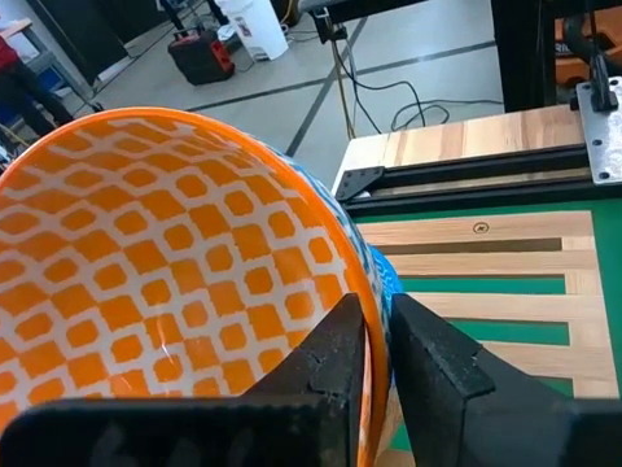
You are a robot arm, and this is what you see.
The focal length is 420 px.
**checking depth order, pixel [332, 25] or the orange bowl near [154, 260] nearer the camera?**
The orange bowl near [154, 260]

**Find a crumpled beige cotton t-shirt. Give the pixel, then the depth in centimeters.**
I can't spot any crumpled beige cotton t-shirt.

